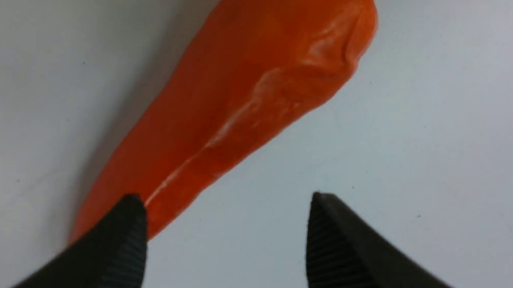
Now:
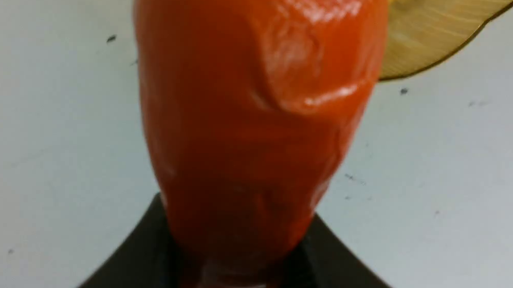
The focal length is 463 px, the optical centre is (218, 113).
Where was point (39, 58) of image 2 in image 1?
out of view
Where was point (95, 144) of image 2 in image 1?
out of view
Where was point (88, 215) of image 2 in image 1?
out of view
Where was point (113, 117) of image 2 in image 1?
out of view
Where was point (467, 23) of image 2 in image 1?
out of view
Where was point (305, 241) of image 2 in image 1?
on the gripper
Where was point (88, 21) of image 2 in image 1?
out of view
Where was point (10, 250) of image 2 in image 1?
out of view
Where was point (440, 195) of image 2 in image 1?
out of view
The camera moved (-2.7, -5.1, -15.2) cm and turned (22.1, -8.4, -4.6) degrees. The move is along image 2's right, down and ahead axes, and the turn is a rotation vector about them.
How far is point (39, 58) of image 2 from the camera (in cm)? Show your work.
In image 1: out of view, so can't triangulate
Depth ≈ 28.8 cm
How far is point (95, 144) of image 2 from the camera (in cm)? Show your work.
In image 1: out of view, so can't triangulate
Depth ≈ 29.3 cm
